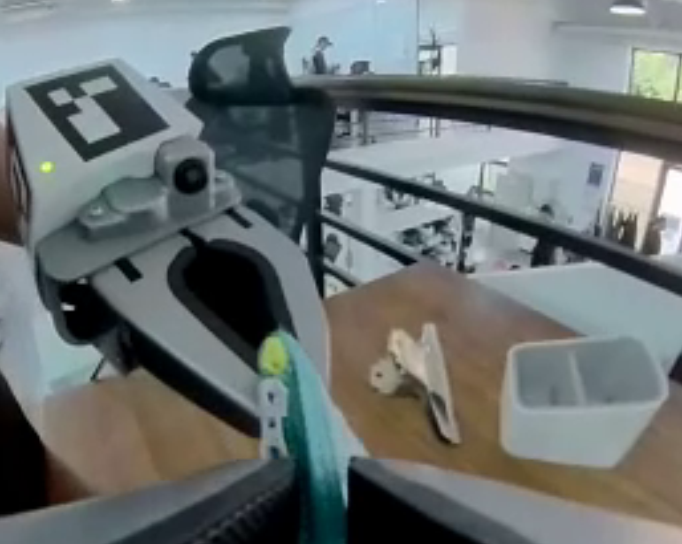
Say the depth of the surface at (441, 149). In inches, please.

222.2 in

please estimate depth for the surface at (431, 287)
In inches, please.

23.6 in

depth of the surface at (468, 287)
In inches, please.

23.5 in

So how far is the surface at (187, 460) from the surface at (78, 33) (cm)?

586.6 cm

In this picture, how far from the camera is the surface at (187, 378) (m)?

0.142 m

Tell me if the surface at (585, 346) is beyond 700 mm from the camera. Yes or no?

no

